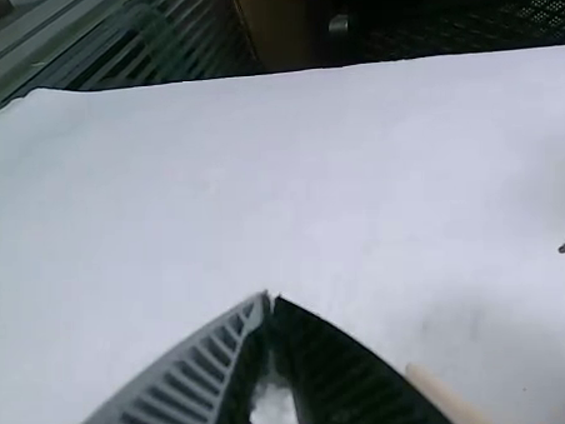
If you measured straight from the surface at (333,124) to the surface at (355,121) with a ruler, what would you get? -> Approximately 1.8cm
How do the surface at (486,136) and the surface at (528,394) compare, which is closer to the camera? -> The surface at (528,394)
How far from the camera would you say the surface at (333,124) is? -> Approximately 42.1cm
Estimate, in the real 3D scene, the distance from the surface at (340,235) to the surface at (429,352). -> Approximately 9.3cm
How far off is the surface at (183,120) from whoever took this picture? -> Approximately 49.0cm
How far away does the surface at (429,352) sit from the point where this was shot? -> Approximately 24.8cm
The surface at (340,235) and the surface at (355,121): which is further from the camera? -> The surface at (355,121)
